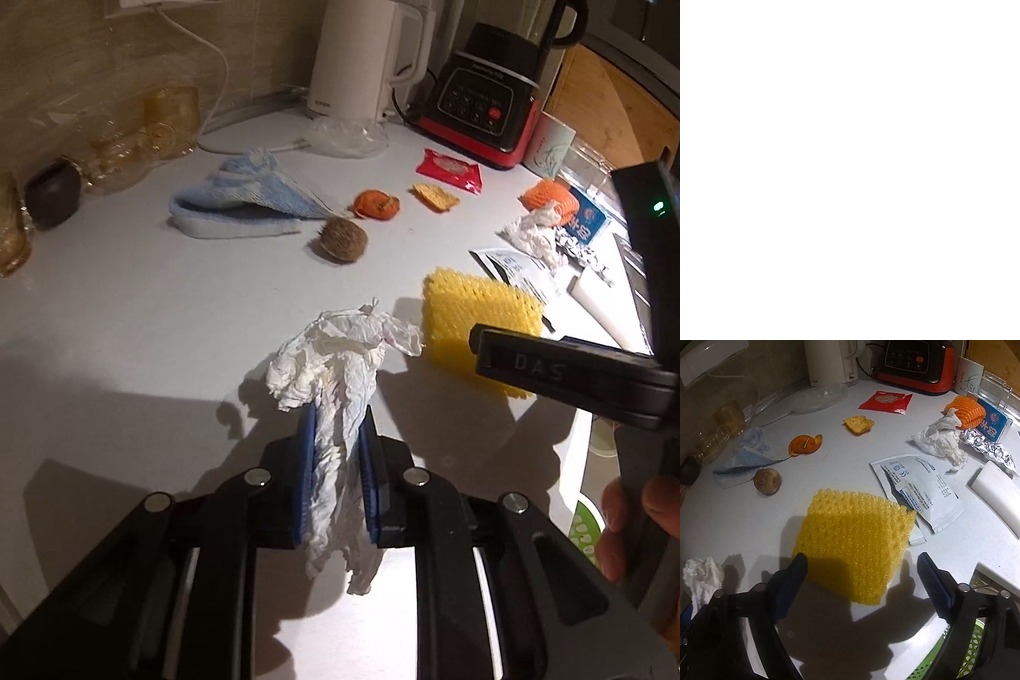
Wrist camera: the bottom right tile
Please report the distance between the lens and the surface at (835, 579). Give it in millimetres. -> 120 mm
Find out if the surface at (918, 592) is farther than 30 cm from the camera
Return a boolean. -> false
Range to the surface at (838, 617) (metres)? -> 0.114 m
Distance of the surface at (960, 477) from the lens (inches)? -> 6.6 in
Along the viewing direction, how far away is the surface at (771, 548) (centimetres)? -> 15.3 cm
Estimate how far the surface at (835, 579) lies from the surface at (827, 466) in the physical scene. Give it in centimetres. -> 13.7 cm
